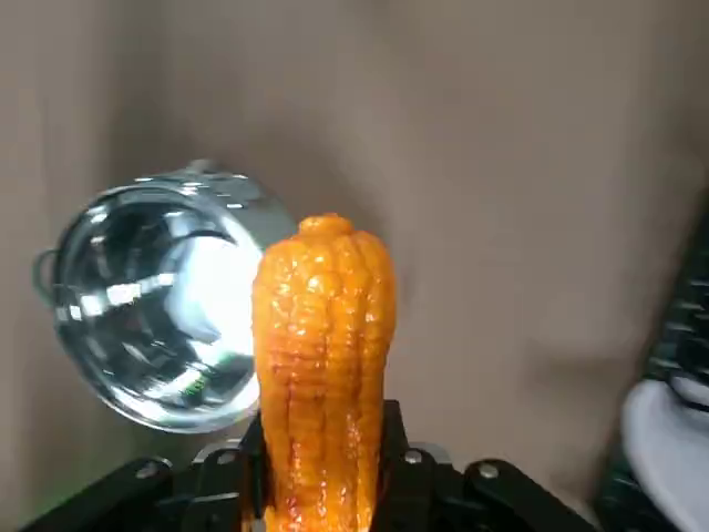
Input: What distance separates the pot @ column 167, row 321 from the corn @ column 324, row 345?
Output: About 35.6 cm
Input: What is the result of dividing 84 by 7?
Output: The result is 12
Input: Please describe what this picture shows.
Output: A black gripper holds an orange-yellow ear of corn above a beige surface, with a shiny metal pot nearby and a dark object with a white item at the right edge.
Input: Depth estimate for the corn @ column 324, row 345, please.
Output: About 11.8 cm
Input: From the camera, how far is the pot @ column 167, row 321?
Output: About 42.5 cm
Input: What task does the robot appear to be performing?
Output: Moving an ear of corn
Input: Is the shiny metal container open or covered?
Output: The metal container is open, with its interior visible.
